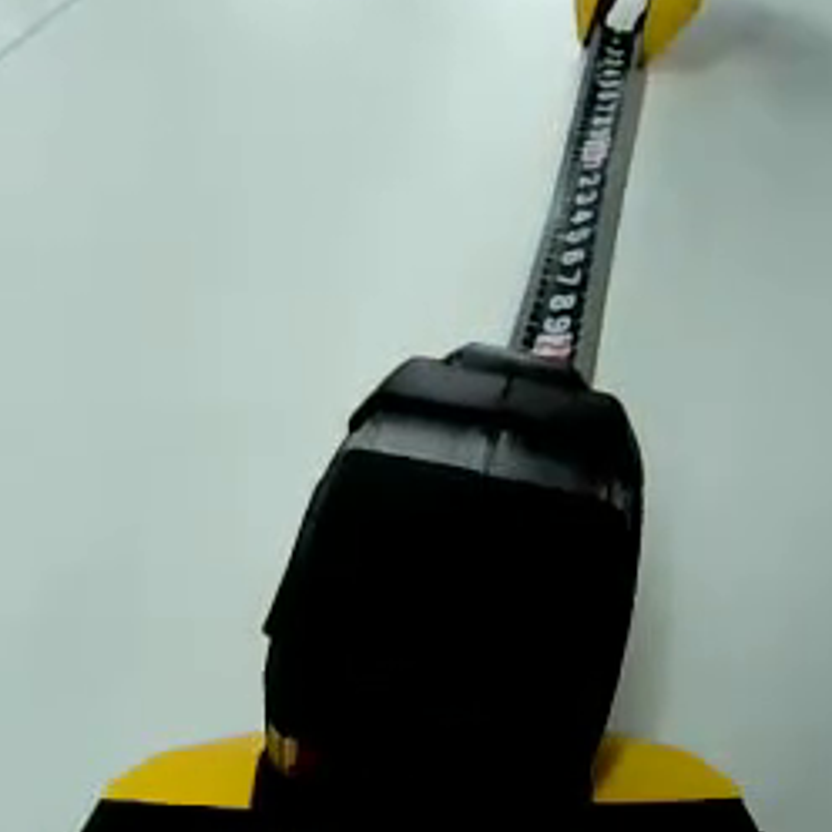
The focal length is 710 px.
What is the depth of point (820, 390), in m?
0.198
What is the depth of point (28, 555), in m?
0.167
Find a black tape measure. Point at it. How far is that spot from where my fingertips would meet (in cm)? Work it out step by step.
Where the fingertips would meet: at (464, 745), depth ≈ 11.6 cm
Black tape measure: at (451, 612), depth ≈ 7.5 cm
Forward = object depth - fingertip depth = 7.5 - 11.6 = -4.1 cm
Right of the fingertips ≈ -0.3 cm
Down from the fingertips ≈ -3.7 cm
Distance = √(forward² + right² + down²) = √((-4.1)² + (-0.3)² + (-3.7)²) = 5.5 cm
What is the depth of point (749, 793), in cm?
13.5
